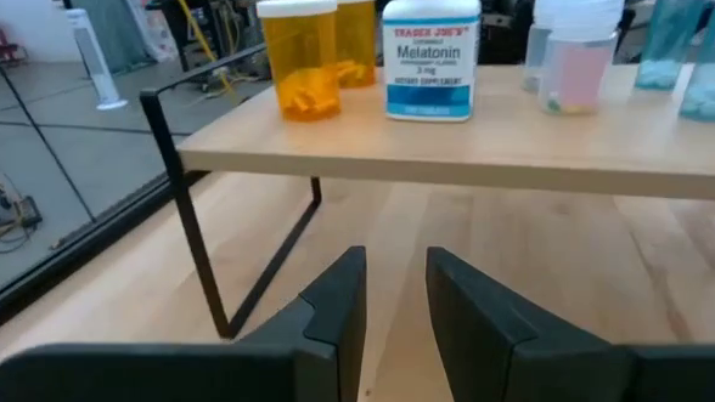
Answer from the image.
the white Melatonin bottle @ column 429, row 52 z-depth: 20.4 centimetres
closer to viewer pixel column 29, row 41 vs pixel column 49, row 131: Pixel column 49, row 131
distance from pixel column 49, row 131 to the white Melatonin bottle @ column 429, row 52: 433.7 centimetres
camera range to pixel column 513, row 33: 42.9 centimetres
pixel column 3, row 139 minus pixel column 322, row 324 depth: 333.2 centimetres
